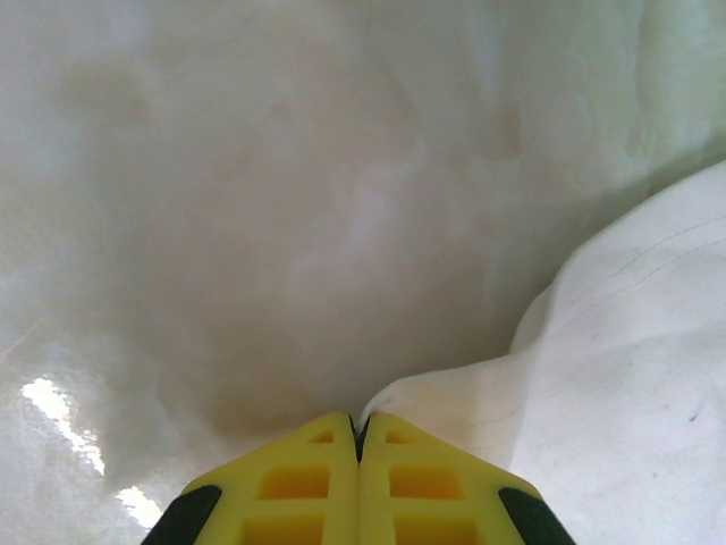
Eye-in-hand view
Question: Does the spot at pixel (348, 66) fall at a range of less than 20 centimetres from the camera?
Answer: Yep

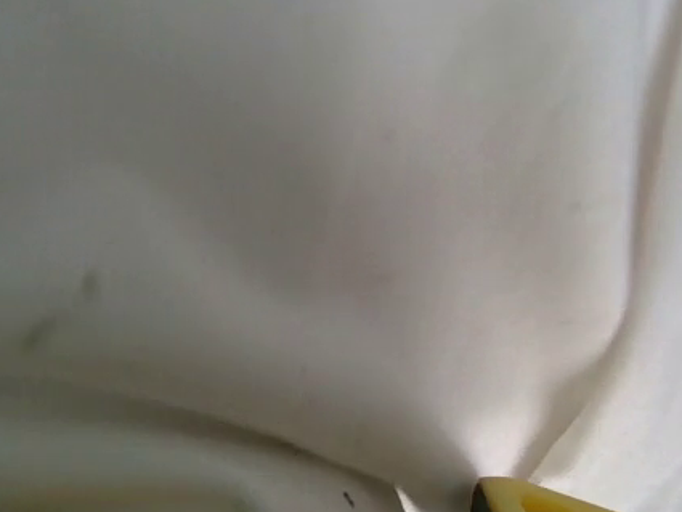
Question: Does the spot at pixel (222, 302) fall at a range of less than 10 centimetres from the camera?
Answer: Yep

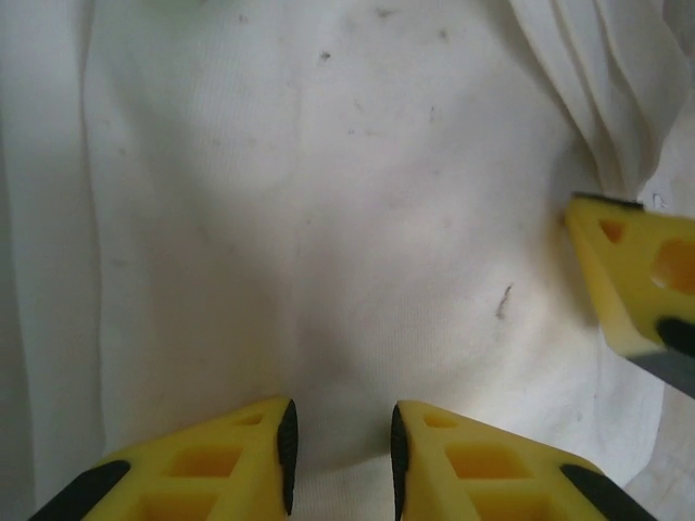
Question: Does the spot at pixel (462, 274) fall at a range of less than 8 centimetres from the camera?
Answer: Nope

